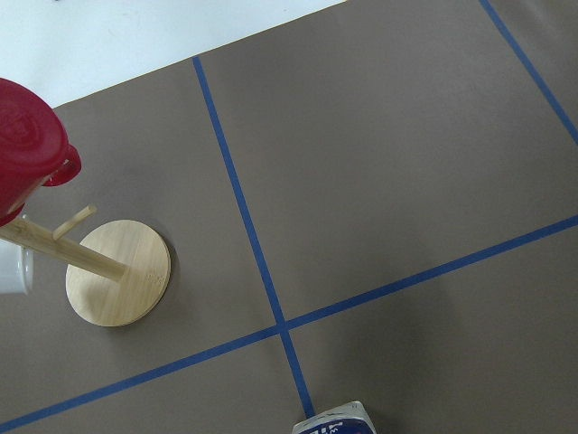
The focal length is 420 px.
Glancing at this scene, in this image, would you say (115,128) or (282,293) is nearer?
(282,293)

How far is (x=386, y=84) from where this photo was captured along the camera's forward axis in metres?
0.55

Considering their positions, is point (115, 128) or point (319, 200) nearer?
point (319, 200)

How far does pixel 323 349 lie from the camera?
450mm

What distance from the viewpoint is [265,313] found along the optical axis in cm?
46.9

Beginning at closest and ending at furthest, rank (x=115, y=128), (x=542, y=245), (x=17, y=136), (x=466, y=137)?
(x=17, y=136) → (x=542, y=245) → (x=466, y=137) → (x=115, y=128)

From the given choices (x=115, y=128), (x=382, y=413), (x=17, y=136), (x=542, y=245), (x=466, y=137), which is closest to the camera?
(x=17, y=136)

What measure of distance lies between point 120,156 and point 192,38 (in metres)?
0.26

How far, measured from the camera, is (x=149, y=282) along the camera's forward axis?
0.48 meters

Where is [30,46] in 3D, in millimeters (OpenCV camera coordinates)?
(-452, -302, 729)

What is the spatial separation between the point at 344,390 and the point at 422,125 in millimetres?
324

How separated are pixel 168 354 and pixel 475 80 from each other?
499 millimetres

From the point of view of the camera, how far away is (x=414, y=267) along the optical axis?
1.533 feet

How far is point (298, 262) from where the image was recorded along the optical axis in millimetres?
484

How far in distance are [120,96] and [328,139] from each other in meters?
0.30

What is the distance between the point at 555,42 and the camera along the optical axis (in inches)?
21.14

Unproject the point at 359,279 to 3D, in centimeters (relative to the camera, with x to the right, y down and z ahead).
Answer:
(7.9, 6.7, 46.9)

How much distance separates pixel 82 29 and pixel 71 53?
0.190 feet

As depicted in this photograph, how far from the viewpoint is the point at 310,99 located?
1.806 ft

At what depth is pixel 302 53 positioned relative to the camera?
1.887 feet

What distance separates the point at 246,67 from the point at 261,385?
40.9 cm

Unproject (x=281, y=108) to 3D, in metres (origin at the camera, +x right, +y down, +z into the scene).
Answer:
(-0.011, -0.145, 0.551)

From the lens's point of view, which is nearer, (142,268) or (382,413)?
(382,413)
